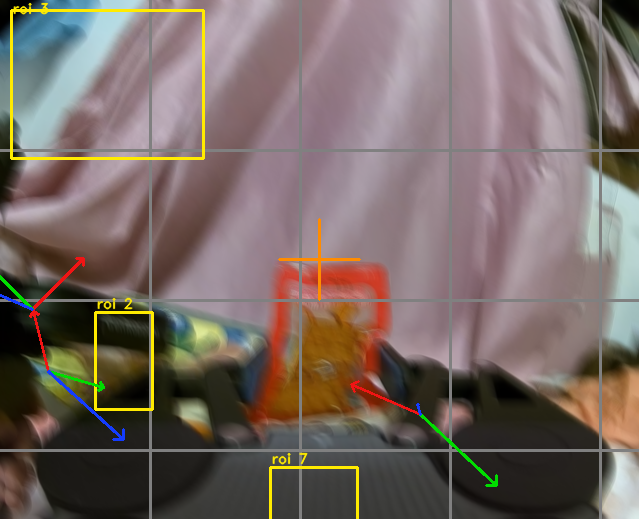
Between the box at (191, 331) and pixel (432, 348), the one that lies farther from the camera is pixel (432, 348).
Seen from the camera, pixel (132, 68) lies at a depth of fifteen inches.
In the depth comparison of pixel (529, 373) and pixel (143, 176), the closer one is pixel (143, 176).
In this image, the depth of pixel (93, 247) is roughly fourteen inches.
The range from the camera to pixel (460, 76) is fifteen inches.
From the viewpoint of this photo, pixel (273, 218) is nineteen inches away.
